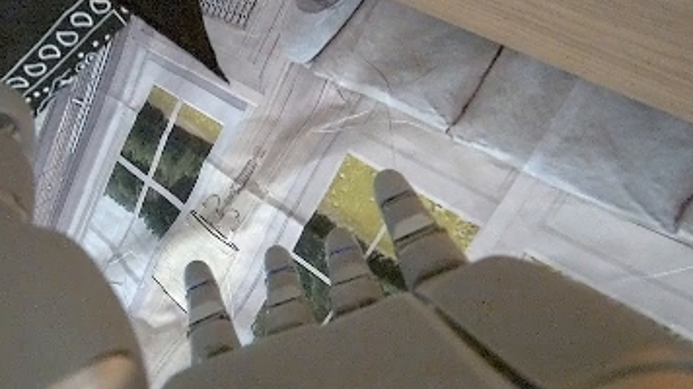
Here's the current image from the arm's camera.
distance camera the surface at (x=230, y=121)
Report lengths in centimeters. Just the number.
59.0
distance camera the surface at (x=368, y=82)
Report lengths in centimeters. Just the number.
53.4
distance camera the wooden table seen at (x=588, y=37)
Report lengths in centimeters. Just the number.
40.8
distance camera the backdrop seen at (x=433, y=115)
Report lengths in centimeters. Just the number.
49.9
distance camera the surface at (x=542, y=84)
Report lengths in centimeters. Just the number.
48.0
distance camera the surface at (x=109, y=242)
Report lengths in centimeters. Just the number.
63.3
